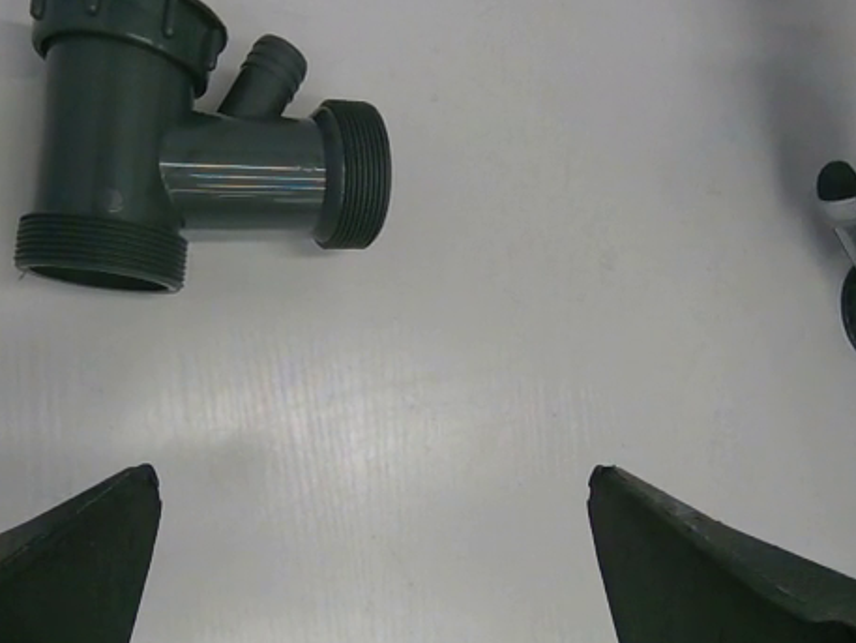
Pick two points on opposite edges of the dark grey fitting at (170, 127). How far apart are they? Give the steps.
True span ≈ 11.7 cm
Edge pixels: (45, 122), (386, 136)
Span in the image = sqrt((386 - 45)^2 + (136 - 122)^2) = 341 px
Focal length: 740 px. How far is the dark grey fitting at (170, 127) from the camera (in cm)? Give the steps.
Distance from the camera = focal length * true span / span in the image = 740 * 11.7 / 341 = 25.4 cm
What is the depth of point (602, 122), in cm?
37.1
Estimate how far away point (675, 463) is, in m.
0.38
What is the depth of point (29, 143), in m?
0.28
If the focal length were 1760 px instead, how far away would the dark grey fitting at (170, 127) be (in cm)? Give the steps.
Distance from the camera = focal length * true span / span in the image = 1760 * 11.7 / 341 = 60.4 cm
